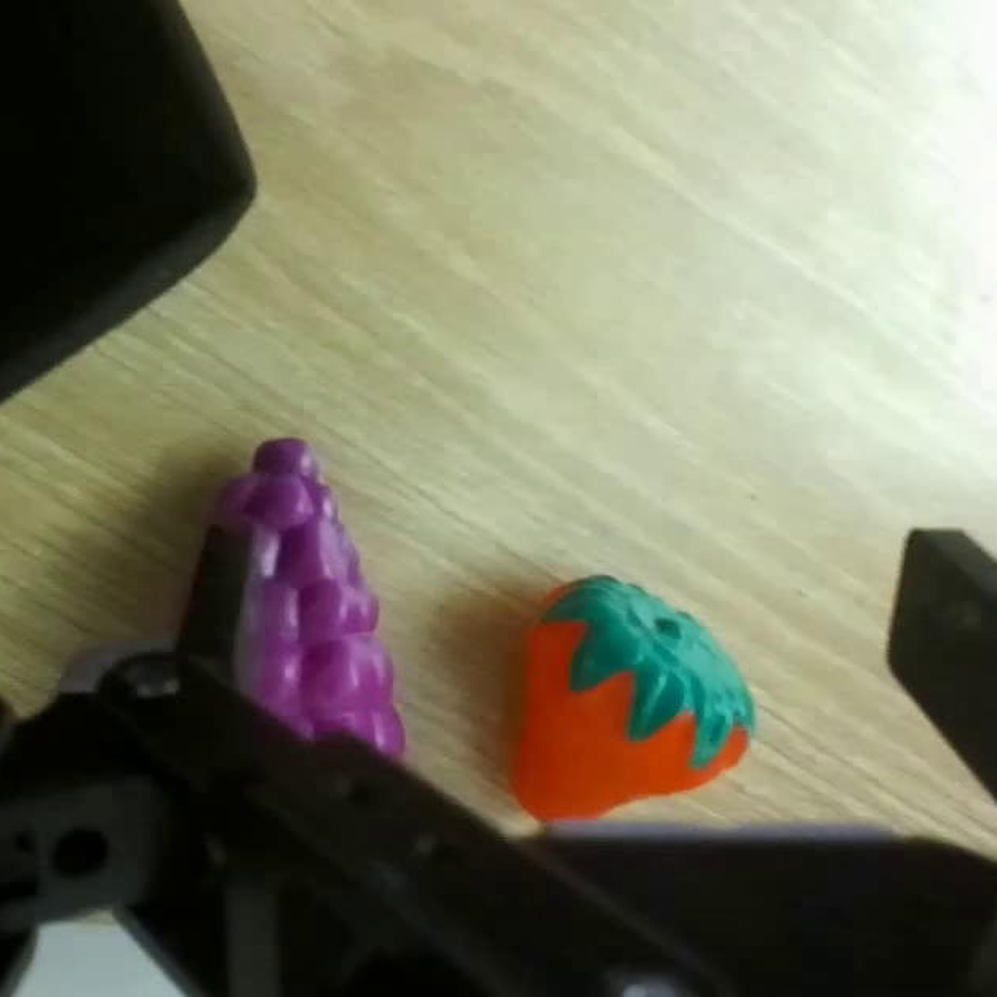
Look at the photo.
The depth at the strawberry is 0.207 metres.
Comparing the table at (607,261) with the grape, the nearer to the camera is the grape.
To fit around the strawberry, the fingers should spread 0.042 metres.
